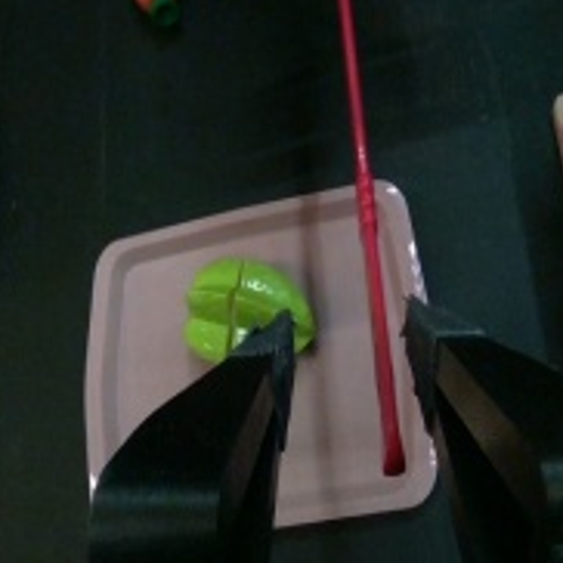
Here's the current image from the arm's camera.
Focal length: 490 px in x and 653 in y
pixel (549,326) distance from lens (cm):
28
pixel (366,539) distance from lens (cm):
28
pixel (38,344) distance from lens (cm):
37
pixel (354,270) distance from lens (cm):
31
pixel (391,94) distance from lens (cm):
33
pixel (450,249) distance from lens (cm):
30
